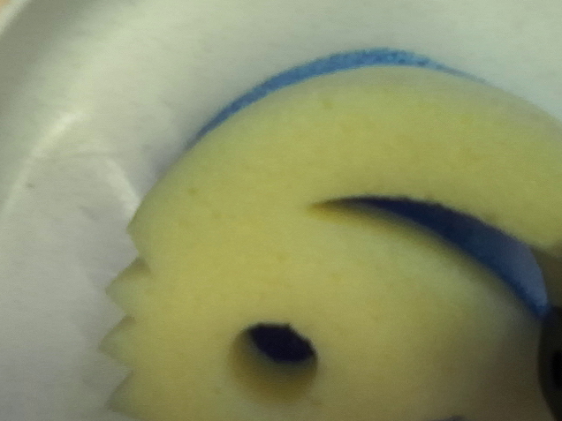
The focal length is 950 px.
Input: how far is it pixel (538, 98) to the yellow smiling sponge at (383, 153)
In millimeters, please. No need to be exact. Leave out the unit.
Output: 59
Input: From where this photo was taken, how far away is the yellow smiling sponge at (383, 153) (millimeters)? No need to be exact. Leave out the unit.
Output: 146
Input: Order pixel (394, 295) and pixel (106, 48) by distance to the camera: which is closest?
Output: pixel (394, 295)
